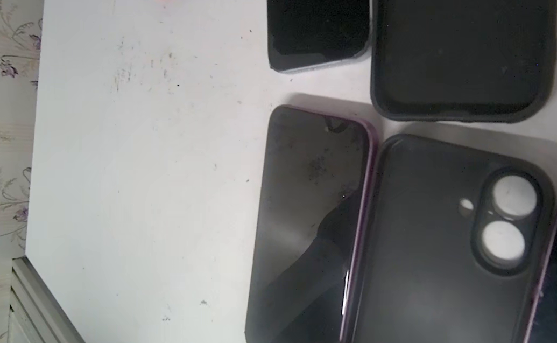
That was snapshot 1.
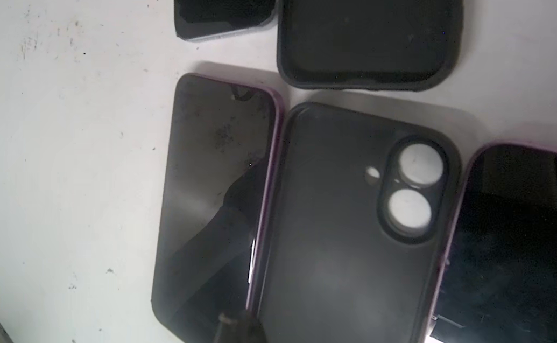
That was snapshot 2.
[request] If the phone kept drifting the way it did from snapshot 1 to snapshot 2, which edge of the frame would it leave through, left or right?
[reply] left
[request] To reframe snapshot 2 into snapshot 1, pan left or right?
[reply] left
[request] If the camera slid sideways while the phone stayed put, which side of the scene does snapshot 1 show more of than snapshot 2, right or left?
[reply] left
